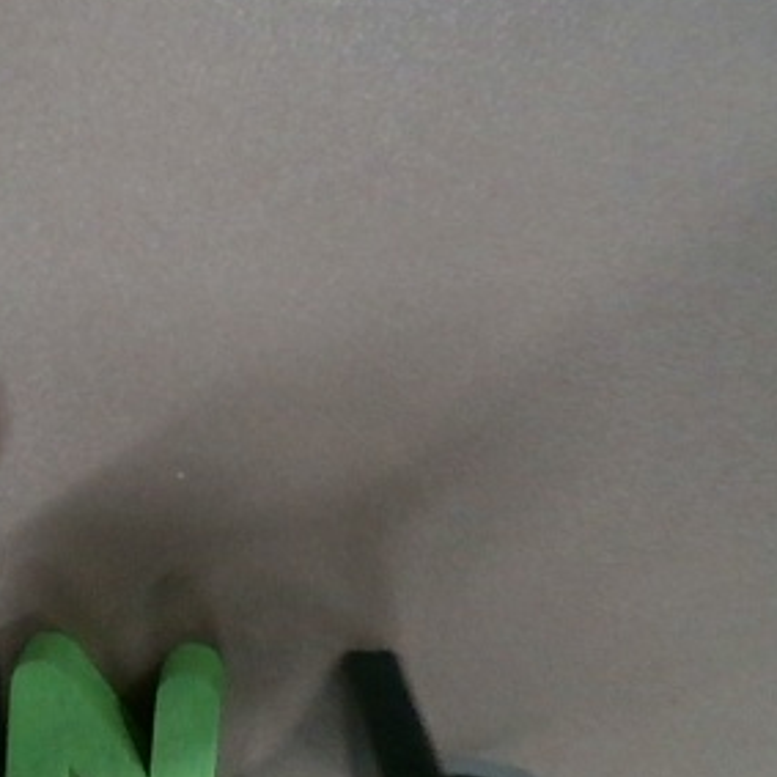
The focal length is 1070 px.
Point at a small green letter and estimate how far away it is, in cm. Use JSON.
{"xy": [64, 715], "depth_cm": 14.0}
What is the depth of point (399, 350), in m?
0.145
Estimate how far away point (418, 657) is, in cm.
15.2
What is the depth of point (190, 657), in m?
0.148
